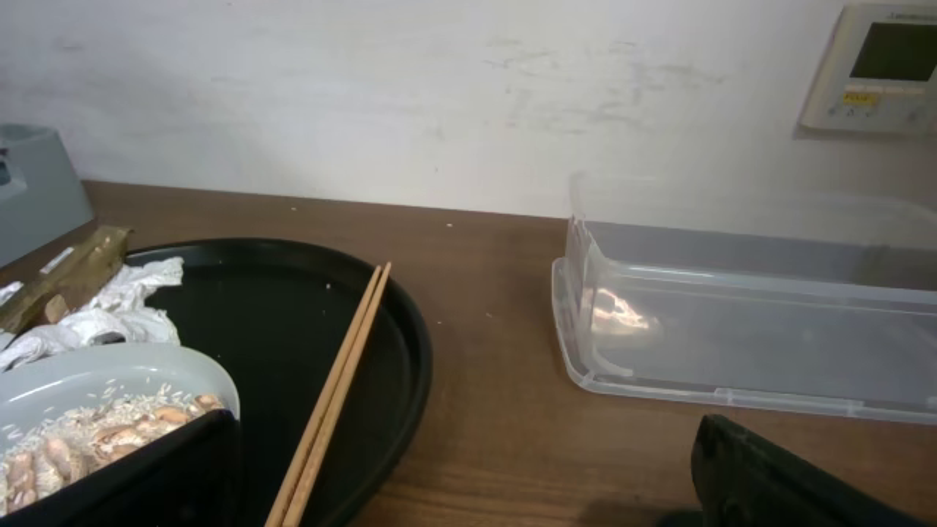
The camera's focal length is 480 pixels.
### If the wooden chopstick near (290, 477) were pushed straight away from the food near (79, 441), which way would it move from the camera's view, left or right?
Right

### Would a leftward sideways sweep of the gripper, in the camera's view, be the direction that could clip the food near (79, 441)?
Yes

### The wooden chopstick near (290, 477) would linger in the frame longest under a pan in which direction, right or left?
Left

